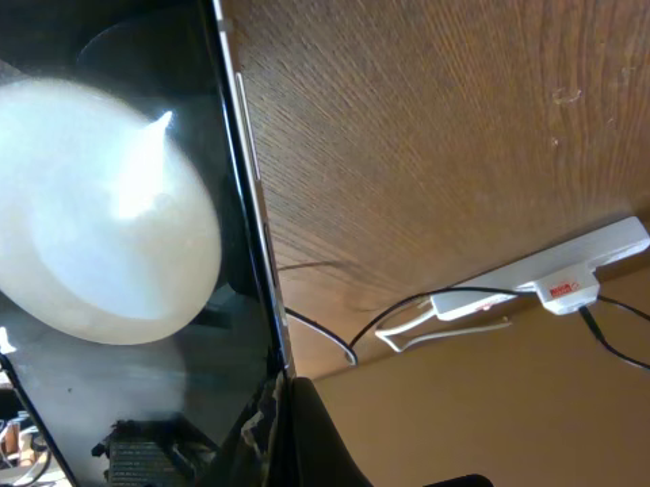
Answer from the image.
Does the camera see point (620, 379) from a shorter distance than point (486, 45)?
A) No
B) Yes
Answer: A)
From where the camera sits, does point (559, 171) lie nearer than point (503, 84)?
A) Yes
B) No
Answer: B)
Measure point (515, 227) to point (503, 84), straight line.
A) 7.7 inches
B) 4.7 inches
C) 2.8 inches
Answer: A)
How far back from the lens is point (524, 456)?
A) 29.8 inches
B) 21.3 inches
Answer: A)
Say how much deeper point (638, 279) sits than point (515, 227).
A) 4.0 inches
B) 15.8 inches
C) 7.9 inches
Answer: B)
